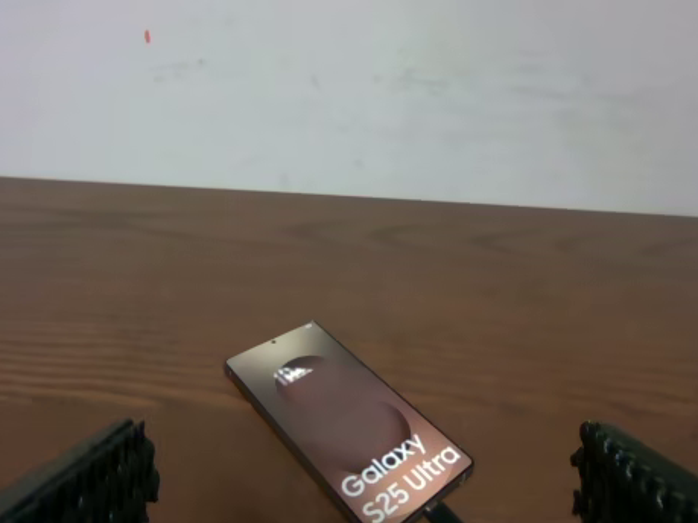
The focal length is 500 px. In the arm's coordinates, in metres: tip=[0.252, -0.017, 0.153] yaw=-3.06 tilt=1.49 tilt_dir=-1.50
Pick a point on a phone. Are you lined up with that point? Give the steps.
Phone: at (383, 462)
Going straight down, the gripper lands: below the picture
Gap right in the picture ~ 0.019 m
Gap up in the picture ~ 0.120 m
Picture right, in the arm's axes = (cos(yaw), sin(yaw)) = (cos(-3.06), sin(-3.06)) = (-0.997, -0.082)
Picture up, in the arm's axes = (-sin(yaw), cos(yaw)) = (0.082, -0.997)
Move = gap right * picture right + gap up * picture up = 0.019 * (-0.997, -0.082) + 0.120 * (0.082, -0.997) = (-0.009, -0.121) m
New position = tip + move = (0.252, -0.017) + (-0.009, -0.121) = (0.243, -0.138) m
Distance to move = sqrt((-0.009)**2 + (-0.121)**2) = 0.121 m
Lined up (within 0.02 m)? 0.121 >= 0.02, so no
